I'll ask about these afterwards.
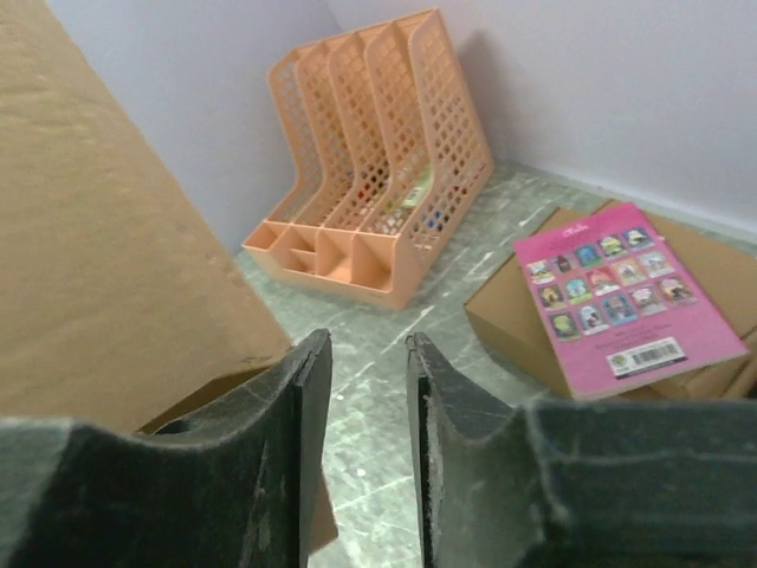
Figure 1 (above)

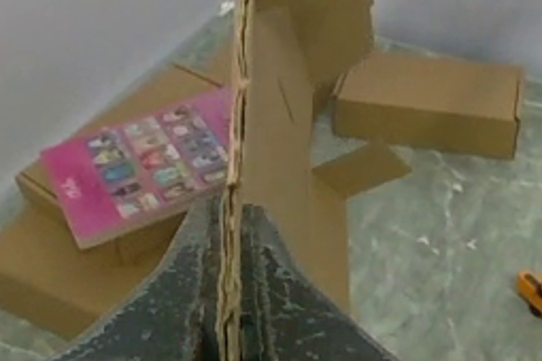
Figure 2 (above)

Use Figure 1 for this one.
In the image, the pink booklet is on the right.
